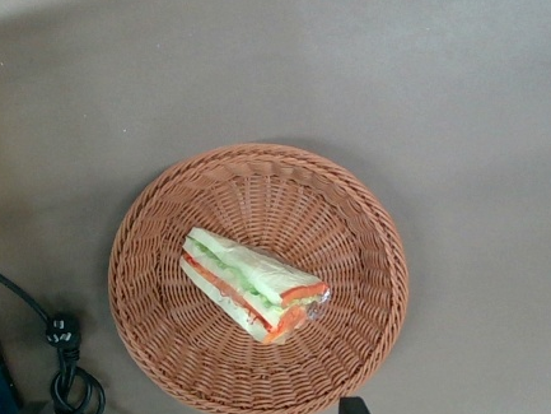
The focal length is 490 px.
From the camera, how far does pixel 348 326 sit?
537mm

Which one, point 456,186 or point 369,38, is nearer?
point 369,38

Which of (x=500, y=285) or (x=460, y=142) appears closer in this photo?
(x=460, y=142)

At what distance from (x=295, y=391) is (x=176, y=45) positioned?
377 mm

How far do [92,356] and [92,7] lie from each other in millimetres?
375

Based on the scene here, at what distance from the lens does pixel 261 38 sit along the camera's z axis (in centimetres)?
48.1

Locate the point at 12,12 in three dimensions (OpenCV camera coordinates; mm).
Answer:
(-257, -190, 476)

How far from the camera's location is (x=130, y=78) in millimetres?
490

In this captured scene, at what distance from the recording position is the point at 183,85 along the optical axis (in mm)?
492

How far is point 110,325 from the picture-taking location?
550 mm

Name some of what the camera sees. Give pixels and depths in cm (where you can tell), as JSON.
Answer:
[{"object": "coiled black cable", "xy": [73, 392]}, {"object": "round reddish-brown wicker basket", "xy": [353, 328], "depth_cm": 53.1}, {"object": "sandwich", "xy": [253, 285], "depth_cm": 43.7}]

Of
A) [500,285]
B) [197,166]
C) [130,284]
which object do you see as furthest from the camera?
[500,285]

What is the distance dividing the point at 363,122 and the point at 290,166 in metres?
0.092

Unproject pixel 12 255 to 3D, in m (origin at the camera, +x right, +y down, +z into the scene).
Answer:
(-0.288, 0.053, 0.532)

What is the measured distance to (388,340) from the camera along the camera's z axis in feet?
1.618

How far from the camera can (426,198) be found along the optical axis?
1.696 feet

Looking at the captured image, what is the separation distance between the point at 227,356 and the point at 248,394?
0.047 m

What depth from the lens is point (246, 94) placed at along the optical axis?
49.3cm
